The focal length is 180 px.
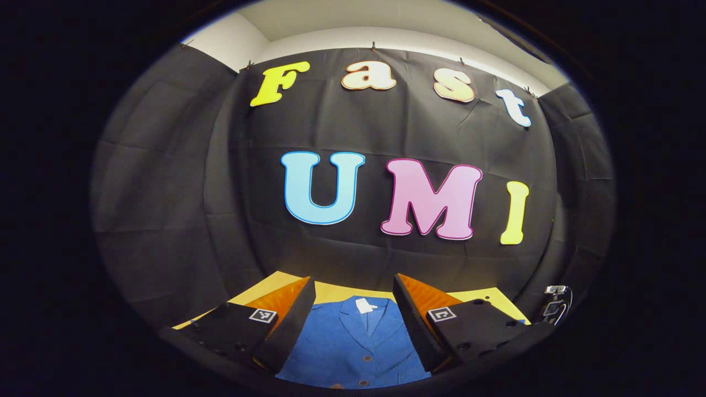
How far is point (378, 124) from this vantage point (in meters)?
0.601

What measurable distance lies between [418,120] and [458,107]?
0.651 feet

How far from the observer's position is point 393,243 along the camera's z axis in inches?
25.89

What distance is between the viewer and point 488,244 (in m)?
0.520

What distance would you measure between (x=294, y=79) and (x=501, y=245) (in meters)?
1.257

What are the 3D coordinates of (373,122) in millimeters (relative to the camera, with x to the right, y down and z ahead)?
(76, -347, 604)

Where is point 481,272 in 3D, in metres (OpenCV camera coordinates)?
(0.539, 0.328, 0.540)

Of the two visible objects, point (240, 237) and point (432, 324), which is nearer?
point (432, 324)

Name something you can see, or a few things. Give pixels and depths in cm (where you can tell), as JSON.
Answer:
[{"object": "wooden table", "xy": [331, 292], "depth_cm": 66.1}, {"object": "cable", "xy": [561, 315]}, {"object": "blue buttoned garment", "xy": [356, 344]}]

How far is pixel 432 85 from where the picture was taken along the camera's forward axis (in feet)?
1.725

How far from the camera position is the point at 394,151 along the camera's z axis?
604mm

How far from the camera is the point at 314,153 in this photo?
658 mm

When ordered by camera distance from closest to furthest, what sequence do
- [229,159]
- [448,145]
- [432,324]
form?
[432,324], [448,145], [229,159]

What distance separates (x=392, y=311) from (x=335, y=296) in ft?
0.866

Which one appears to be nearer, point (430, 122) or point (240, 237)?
point (430, 122)

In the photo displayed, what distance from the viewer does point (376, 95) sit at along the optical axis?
581 millimetres

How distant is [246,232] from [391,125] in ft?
2.906

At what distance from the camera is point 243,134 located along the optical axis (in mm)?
700
